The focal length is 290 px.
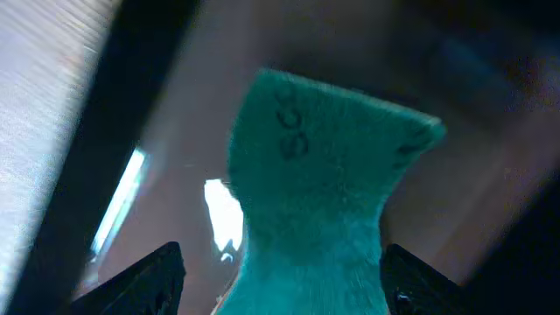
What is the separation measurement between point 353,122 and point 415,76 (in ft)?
0.152

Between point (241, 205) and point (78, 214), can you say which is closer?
point (241, 205)

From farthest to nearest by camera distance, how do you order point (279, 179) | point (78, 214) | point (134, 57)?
point (78, 214)
point (134, 57)
point (279, 179)

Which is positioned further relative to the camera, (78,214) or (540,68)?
(78,214)

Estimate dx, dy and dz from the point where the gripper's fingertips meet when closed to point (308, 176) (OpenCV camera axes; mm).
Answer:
(10, -27, 9)

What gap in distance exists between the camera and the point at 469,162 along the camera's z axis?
128 millimetres

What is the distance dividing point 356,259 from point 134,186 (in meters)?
0.112

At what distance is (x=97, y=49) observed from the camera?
130 mm

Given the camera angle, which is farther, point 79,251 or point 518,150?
point 79,251

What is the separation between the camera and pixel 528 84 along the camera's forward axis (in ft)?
0.390

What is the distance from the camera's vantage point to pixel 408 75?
0.399 ft

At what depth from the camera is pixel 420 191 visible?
132 millimetres

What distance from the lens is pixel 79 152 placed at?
5.60 inches

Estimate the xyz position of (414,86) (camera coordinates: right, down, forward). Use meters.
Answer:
(0.057, -0.031, 0.122)

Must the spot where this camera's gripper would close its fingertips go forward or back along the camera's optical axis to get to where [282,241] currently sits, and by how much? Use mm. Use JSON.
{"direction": "forward", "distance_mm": 19}

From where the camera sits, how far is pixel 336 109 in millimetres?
97

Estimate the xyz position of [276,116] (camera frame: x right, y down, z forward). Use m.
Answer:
(-0.002, -0.015, 0.101)

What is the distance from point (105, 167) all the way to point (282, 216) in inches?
3.80

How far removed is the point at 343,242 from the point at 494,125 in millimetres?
85

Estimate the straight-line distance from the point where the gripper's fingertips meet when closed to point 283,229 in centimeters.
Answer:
1.8

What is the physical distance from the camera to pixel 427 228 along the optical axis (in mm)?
136

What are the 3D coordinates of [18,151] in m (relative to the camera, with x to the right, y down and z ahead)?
(-0.136, -0.003, 0.145)

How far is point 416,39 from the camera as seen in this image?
11.8 centimetres

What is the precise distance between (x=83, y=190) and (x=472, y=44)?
0.196m

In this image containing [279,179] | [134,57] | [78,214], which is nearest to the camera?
[279,179]

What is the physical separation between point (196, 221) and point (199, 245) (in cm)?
1.3

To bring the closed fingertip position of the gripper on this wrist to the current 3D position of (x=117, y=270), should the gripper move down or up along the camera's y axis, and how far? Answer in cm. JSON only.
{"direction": "down", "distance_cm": 2.8}
